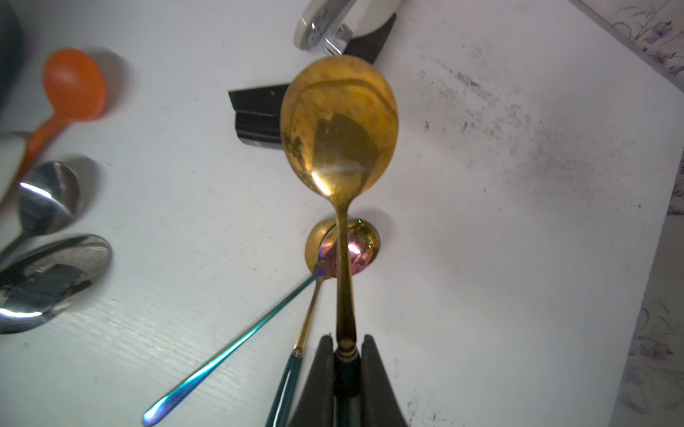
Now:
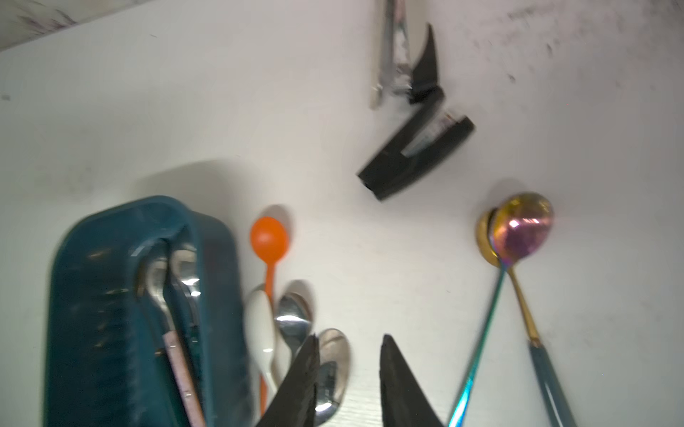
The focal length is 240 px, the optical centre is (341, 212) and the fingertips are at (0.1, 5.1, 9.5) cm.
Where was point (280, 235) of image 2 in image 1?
[95, 91]
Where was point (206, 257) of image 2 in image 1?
out of view
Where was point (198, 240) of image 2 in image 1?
out of view
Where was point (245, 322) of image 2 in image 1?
out of view
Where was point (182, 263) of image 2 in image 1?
out of view
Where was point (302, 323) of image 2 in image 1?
[52, 204]
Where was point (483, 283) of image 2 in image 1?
[291, 279]
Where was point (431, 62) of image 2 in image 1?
[375, 49]
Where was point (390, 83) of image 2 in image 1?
[324, 34]
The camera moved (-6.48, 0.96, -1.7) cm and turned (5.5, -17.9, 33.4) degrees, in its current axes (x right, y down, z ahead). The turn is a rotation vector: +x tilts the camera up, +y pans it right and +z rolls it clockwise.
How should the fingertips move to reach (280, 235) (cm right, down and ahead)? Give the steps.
Same point in image 1: (95, 91)
Lens distortion: small
Without the rotation = (95, 91) rotated by (-5.5, 17.9, -33.4) degrees = (202, 240)
Disparity in x = 202 − 280 = -78 px
Pixels from centre = 202 − 341 = -139 px
Depth = (focal length × move right − pixels from centre × move ahead) / disparity = (240 × (-6.48) − (-139) × (-1.7)) / (-78) = (-1555.2 − 236.3) / (-78) = -1791.5 / (-78) = 23.0 cm
Right of the camera = (x − centre x) × depth / focal length = (280 − 341) × 23.0 / 240 = -5.8 cm
Down from the camera = (y − centre y) × depth / focal length = (235 − 212) × 23.0 / 240 = 2.2 cm
From the fingertips = (right, down, depth) − fingertips = (-5.8, 2.2, 23.0) − (0.1, 5.1, 9.5) = (-5.9, -2.9, 13.5) cm
Between the fingers? no
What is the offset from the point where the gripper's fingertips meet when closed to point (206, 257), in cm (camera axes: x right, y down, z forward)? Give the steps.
Same point in image 1: out of view, so can't triangulate
Estimated depth ≈ 19.1 cm
Right of the camera ≈ -10.8 cm
Down from the camera ≈ 3.3 cm
From the fingertips = (right, down, depth) − fingertips = (-10.8, 3.3, 19.1) − (0.1, 5.1, 9.5) = (-10.9, -1.8, 9.6) cm
Between the fingers? no
